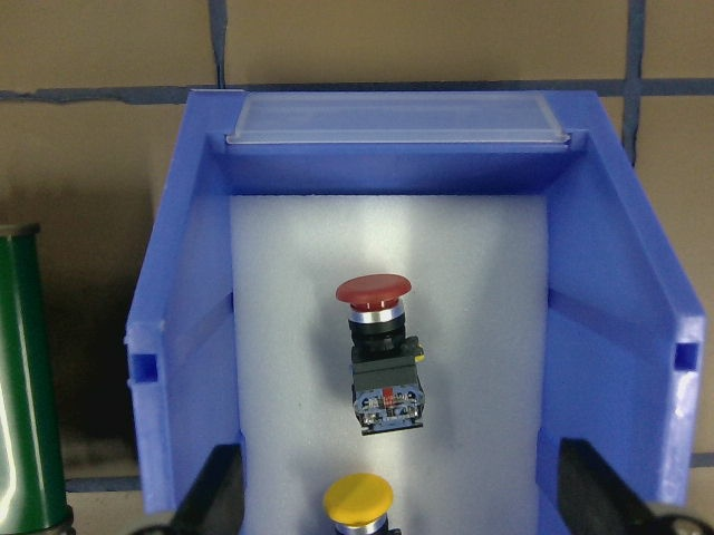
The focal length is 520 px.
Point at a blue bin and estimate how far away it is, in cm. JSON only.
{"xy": [626, 314], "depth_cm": 21.3}
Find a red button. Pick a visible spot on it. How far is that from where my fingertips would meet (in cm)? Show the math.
Where the fingertips would meet: at (397, 454), depth: about 16.0 cm
Red button: at (370, 292), depth: about 25.3 cm
Forward = object depth - fingertip depth = 25.3 - 16.0 = 9.3 cm
Right of the fingertips: about -0.6 cm
Down from the fingertips: about -4.5 cm
Distance = sqrt(forward^2 + right^2 + down^2) = sqrt(9.3^2 + (-0.6)^2 + (-4.5)^2) = 10.3 cm
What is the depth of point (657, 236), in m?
0.20
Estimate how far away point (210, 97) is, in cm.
24.9
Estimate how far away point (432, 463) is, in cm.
30.0
